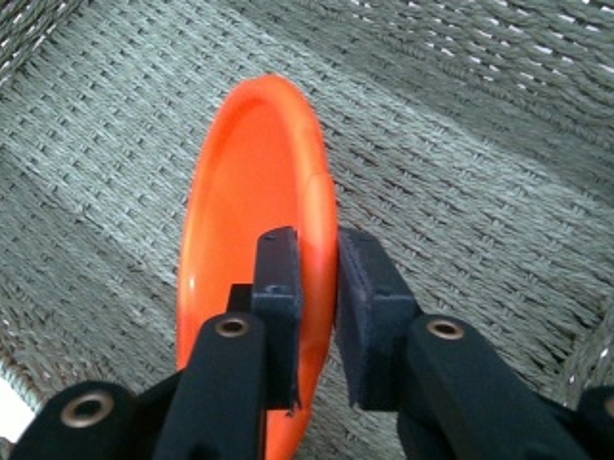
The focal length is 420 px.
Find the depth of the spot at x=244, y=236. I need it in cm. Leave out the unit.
19.9
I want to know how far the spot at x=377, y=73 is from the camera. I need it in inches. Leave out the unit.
9.9
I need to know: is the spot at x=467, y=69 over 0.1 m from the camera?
yes
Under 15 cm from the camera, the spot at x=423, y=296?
no
